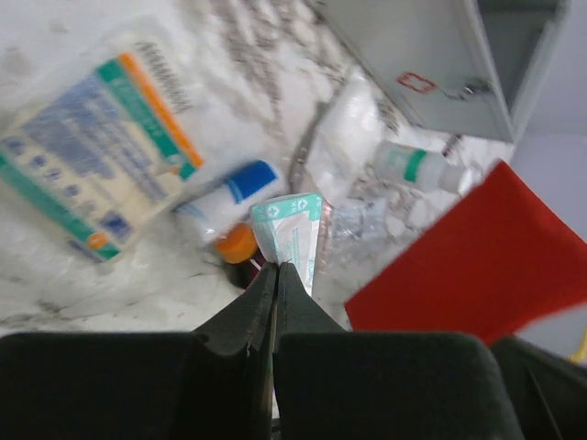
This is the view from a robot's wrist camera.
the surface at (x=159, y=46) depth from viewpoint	20.4 cm
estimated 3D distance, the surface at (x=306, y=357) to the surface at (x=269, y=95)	26.9 cm
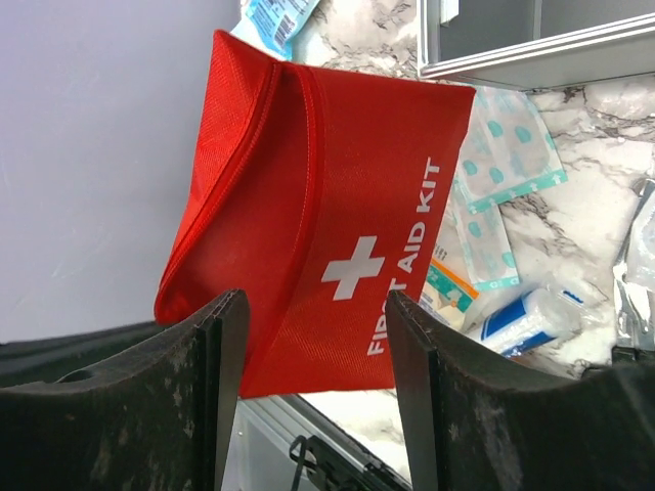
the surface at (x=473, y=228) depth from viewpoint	28.9 cm
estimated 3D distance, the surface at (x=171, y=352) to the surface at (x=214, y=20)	50.0 cm
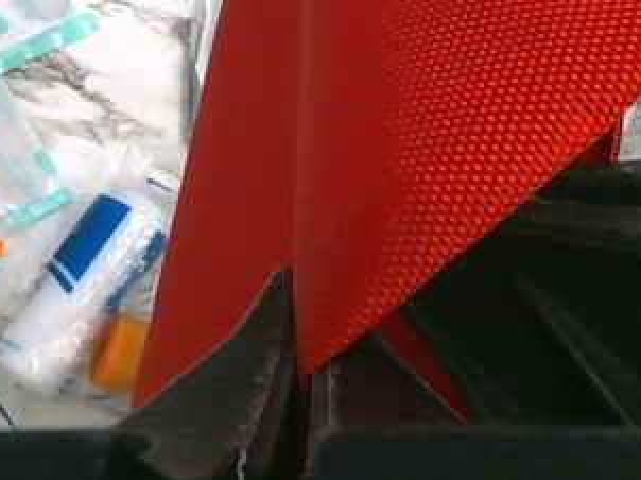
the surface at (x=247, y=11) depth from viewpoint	17.3 cm
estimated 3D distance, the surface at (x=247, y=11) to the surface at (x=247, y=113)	2.2 cm
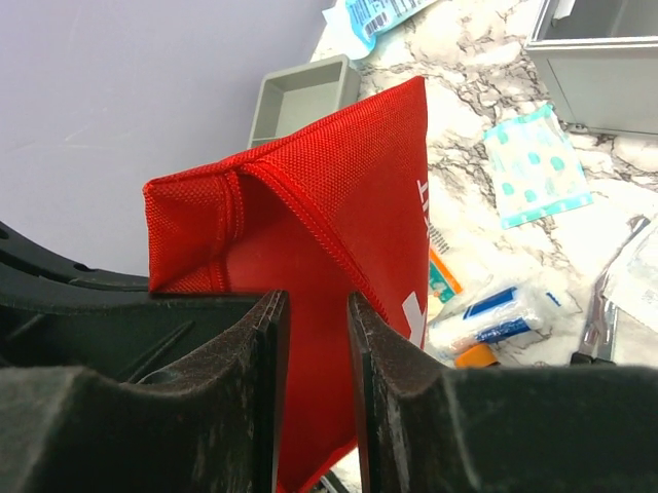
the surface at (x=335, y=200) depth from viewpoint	12.7 cm
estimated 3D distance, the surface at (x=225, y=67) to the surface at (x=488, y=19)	30.6 cm
